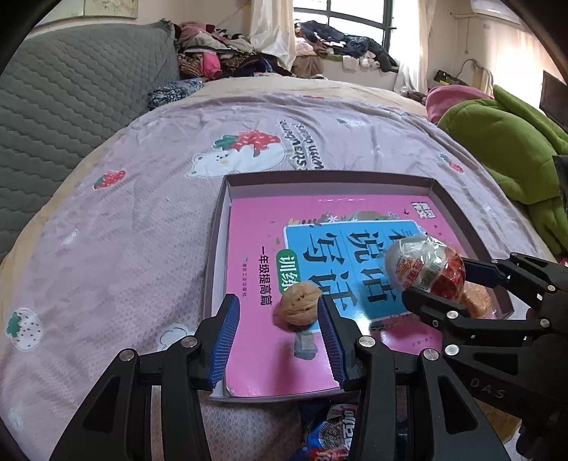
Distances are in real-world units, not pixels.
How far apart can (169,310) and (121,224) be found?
15.3cm

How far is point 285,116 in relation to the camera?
0.460 m

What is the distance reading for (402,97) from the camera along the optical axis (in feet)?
3.154

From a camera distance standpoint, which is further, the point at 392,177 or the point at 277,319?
the point at 392,177

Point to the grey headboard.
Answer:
[71, 99]

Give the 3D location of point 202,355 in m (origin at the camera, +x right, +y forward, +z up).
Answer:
(-0.030, 0.072, -0.043)

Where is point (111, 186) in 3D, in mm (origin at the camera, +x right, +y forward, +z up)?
(-288, 282, 96)

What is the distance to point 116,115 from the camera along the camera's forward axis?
22.07 inches

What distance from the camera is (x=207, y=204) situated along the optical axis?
9.89 inches

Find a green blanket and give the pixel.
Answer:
(504, 149)

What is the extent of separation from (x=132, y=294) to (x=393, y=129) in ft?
2.001

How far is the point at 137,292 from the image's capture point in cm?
16.9

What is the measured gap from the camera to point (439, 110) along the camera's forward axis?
1.619 ft

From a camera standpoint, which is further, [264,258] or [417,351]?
[264,258]

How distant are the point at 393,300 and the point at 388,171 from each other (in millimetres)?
240

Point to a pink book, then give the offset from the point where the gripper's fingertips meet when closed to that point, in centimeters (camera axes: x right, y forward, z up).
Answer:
[263,270], offset (-1.6, 6.7, 1.0)

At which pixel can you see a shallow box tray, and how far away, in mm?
(320, 176), 258 mm

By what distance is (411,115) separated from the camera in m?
0.553

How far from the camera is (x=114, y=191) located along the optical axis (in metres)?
0.273

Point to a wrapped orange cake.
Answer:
(478,294)

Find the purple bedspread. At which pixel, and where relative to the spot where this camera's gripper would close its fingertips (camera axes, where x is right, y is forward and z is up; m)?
(142, 213), offset (-0.178, 0.110, 0.073)

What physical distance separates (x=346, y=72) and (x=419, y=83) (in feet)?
2.917

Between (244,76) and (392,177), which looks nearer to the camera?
(392,177)
